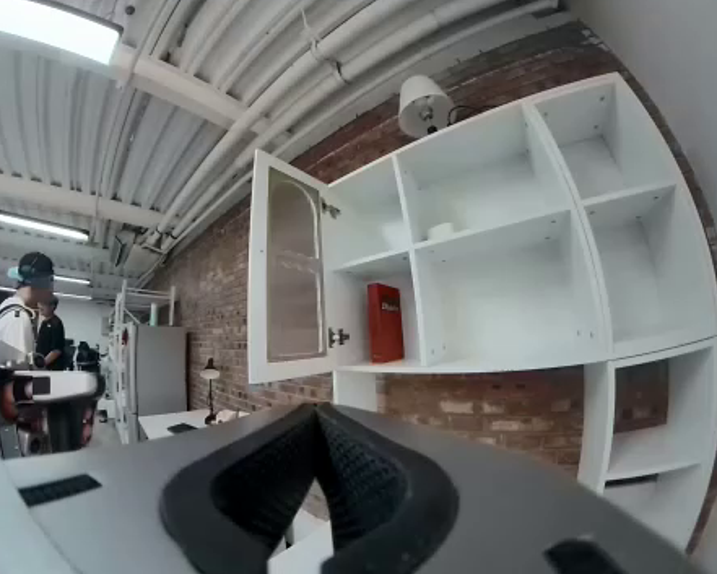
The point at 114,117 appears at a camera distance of 96.8 centimetres.
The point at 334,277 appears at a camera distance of 78.7 centimetres.
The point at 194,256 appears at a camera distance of 225.2 centimetres.
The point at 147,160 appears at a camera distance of 144.6 centimetres.
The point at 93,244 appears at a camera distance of 228.2 centimetres.
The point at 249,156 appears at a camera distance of 133.8 centimetres.
